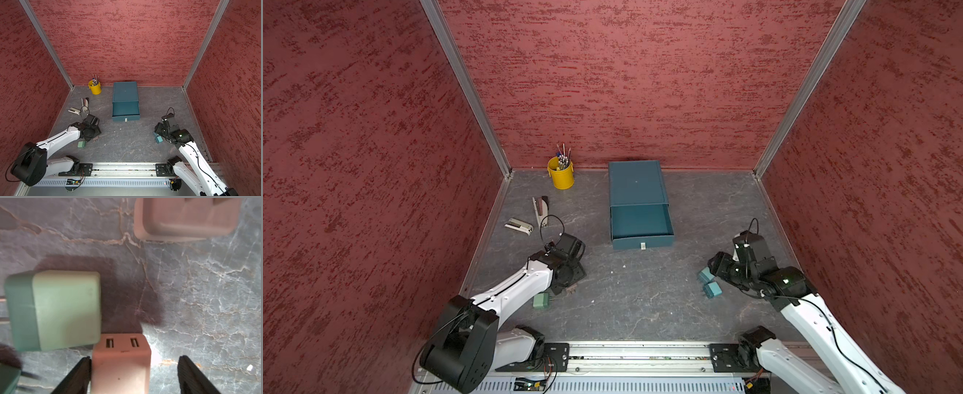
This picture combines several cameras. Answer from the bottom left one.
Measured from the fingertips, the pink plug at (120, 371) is 0.013 m away.
